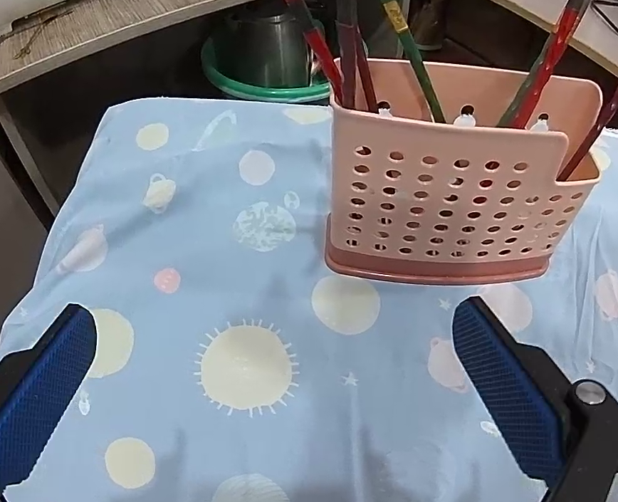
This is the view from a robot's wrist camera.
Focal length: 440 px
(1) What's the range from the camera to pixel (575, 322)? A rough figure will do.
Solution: 30 centimetres
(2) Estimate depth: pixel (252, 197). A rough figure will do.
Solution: 36 centimetres
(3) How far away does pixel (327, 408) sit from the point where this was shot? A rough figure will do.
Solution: 28 centimetres
